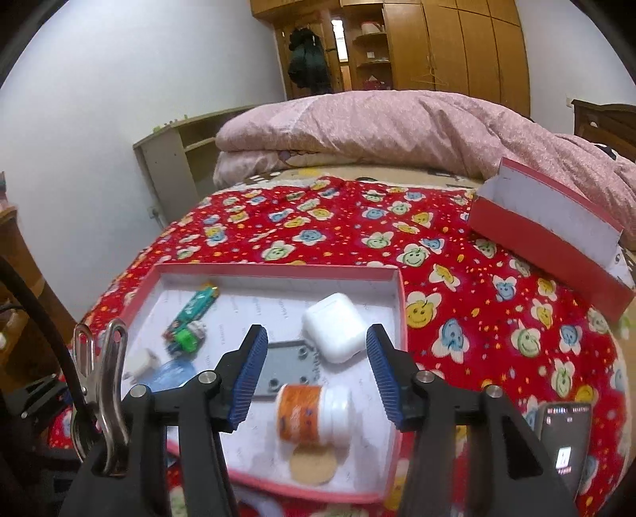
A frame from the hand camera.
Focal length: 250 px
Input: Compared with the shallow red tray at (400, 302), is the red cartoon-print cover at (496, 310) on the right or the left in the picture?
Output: right
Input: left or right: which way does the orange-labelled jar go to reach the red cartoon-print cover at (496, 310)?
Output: right
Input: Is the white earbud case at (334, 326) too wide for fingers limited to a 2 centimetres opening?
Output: yes
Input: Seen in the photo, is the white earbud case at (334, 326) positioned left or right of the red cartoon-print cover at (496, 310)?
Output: left
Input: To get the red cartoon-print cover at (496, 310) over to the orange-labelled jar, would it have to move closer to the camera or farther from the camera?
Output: closer
